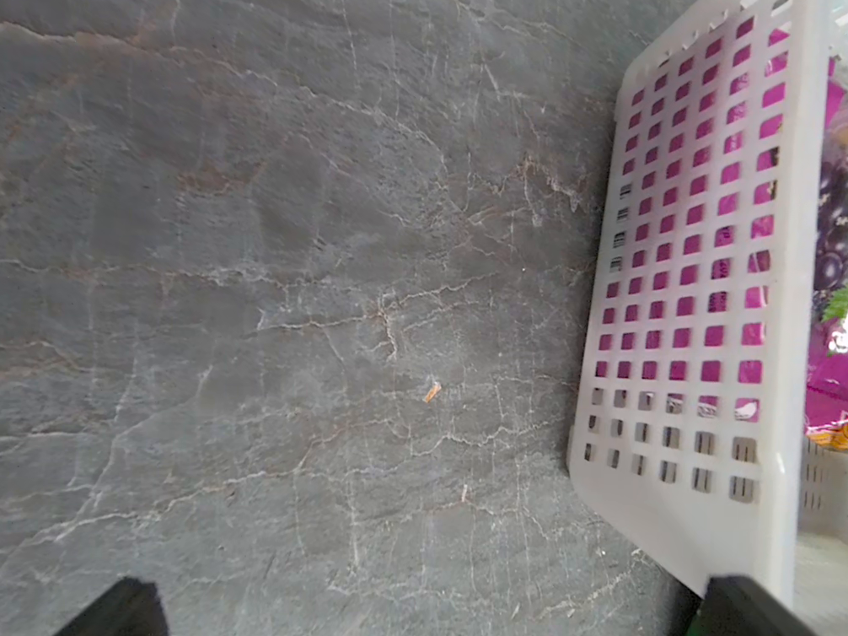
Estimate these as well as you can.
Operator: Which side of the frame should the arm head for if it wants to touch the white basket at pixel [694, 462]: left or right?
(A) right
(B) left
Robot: A
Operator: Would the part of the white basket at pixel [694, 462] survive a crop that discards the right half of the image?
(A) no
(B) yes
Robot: A
